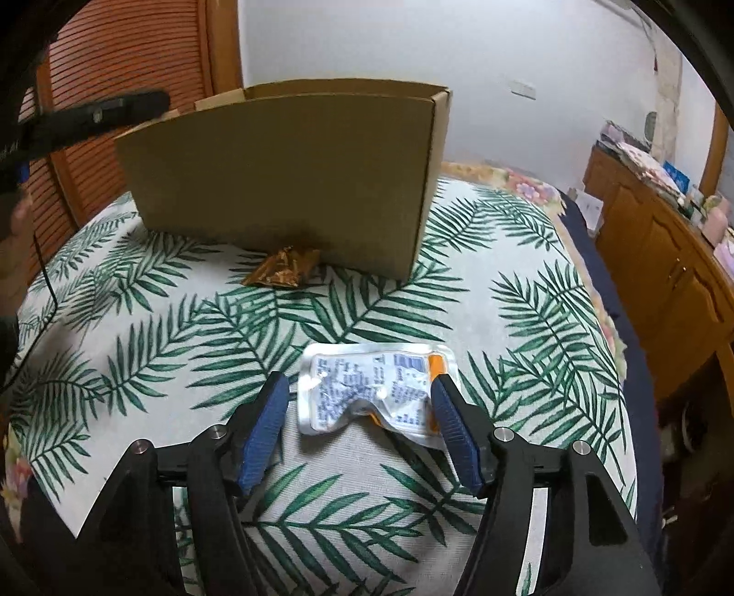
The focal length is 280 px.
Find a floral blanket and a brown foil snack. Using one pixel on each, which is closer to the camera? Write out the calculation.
Floral blanket: at (156, 342), depth ≈ 15.6 cm
Brown foil snack: at (289, 267), depth ≈ 18.1 cm
Compare the depths: 15.6 < 18.1
Closer: floral blanket
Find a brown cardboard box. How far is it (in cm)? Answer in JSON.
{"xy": [332, 166], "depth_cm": 14.6}
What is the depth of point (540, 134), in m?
1.339
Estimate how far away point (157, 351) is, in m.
0.152
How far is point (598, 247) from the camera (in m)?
1.221
